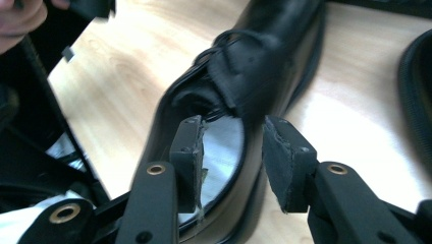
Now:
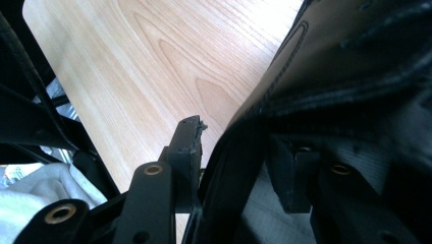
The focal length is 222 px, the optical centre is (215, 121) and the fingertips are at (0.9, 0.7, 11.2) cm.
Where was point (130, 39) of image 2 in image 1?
[123, 90]
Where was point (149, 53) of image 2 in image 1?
[135, 98]
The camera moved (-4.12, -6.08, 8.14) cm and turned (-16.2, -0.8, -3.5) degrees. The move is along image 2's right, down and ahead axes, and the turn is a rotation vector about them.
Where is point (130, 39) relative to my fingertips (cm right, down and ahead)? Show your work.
Match in image 1: (123, 90)
Lens distortion: small
Corrected for the turn = (123, 90) rotated by (16.2, 0.8, 3.5) degrees = (123, 16)
Shift in y = 16 - 39 = -23 px
Pixels from centre = 16 - 121 = -105 px
Depth = (focal length * move down - pixels from centre * move ahead) / shift = (222 * (-6.08) - (-105) * 8.14) / (-23) = (-1349.76 - (-854.7)) / (-23) = -495.06 / (-23) = 21.5 cm
Right of the camera ~ -8.2 cm
Down from the camera ~ -8.1 cm
Offset = (right, down, depth) - fingertips = (-8.2, -8.1, 21.5) - (0.9, 0.7, 11.2) = (-9.1, -8.8, 10.3) cm
Between the fingers? no
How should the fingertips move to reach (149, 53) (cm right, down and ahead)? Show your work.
Match in image 1: (135, 98)
Lens distortion: small
Corrected for the turn = (135, 98) rotated by (16.2, 0.8, 3.5) degrees = (136, 26)
Shift in y = 26 - 53 = -27 px
Pixels from centre = 26 - 121 = -95 px
Depth = (focal length * move down - pixels from centre * move ahead) / shift = (222 * (-6.08) - (-95) * 8.14) / (-27) = (-1349.76 - (-773.3)) / (-27) = -576.46 / (-27) = 21.4 cm
Right of the camera = (x - centre x) * depth / focal length = (149 - 215) * 21.4 / 222 = -6.4 cm
Down from the camera = (y - centre y) * depth / focal length = (53 - 121) * 21.4 / 222 = -6.6 cm
Offset = (right, down, depth) - fingertips = (-6.4, -6.6, 21.4) - (0.9, 0.7, 11.2) = (-7.3, -7.3, 10.2) cm
Between the fingers? no
